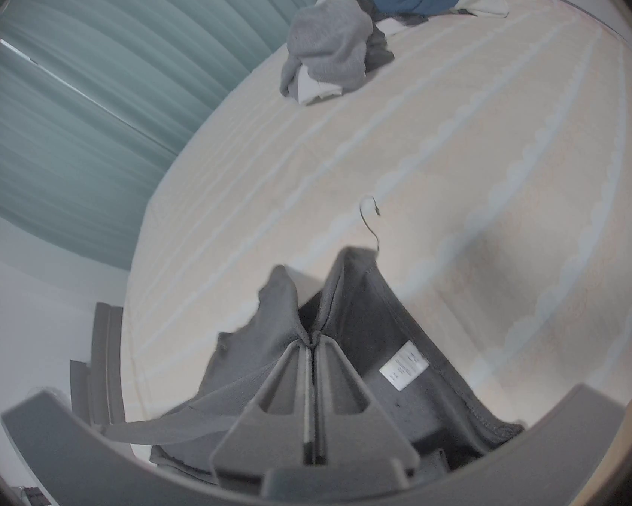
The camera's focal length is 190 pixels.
1. the depth at the spot at (462,342)? Roughly is fine.
4 in.
2. Looking at this photo, what's the depth of the spot at (443,214)? Roughly is fine.
5 in.
3. Of the two, the spot at (307,304) and the spot at (345,291), which one is farther back?
A. the spot at (307,304)
B. the spot at (345,291)
A. the spot at (307,304)
4. What's the range from the camera to the spot at (205,96)?
A. 128 in
B. 37 in
C. 85 in
D. 56 in
B. 37 in
5. Is the distance from the camera to the spot at (321,159) smaller than the distance from the camera to the spot at (356,207)?
A. No
B. Yes
A. No
6. What's the as-the-crow-flies distance from the spot at (345,291) to the spot at (443,214)?
A. 2 in
B. 1 in
C. 4 in
C. 4 in
7. what is distance between the spot at (307,304) and the spot at (205,96)
A. 97 in
B. 59 in
C. 36 in
B. 59 in
